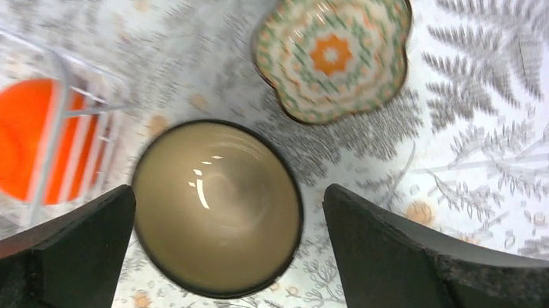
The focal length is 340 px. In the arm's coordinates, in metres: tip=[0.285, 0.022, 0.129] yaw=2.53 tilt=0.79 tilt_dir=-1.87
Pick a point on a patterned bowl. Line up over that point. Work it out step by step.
Patterned bowl: pixel (329, 40)
Where the gripper would land: (277, 152)
Gap right in the image ≈ 0.038 m
Gap up in the image ≈ 0.084 m
Image right, in the arm's axes = (cos(yaw), sin(yaw)) = (cos(2.53), sin(2.53)) = (-0.819, 0.574)
Image up, in the arm's axes = (-sin(yaw), cos(yaw)) = (-0.574, -0.819)
Move = gap right × image right + gap up × image up = 0.038 × (-0.819, 0.574) + 0.084 × (-0.574, -0.819) = (-0.079, -0.047) m
Goal = tip + move = (0.285, 0.022) + (-0.079, -0.047) = (0.206, -0.025) m
Length of the move = √((-0.079)² + (-0.047)²) = 0.092 m
Lined up before moving (within 0.02 m)? 0.092 ≥ 0.02, so no
